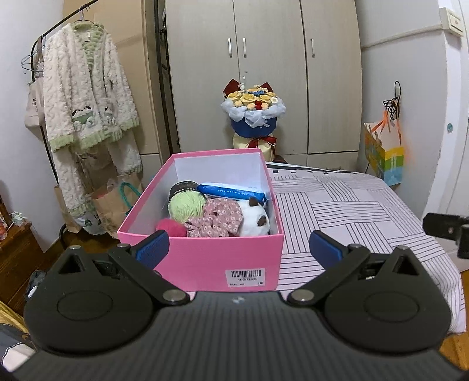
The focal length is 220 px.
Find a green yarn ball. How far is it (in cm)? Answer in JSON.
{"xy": [184, 205], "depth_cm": 37.5}
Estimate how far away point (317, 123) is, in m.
1.125
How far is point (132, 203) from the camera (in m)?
1.139
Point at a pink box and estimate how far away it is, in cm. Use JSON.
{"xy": [196, 263], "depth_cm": 25.2}
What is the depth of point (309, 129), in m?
1.141
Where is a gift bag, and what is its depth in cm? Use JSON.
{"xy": [383, 138], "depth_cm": 74.4}
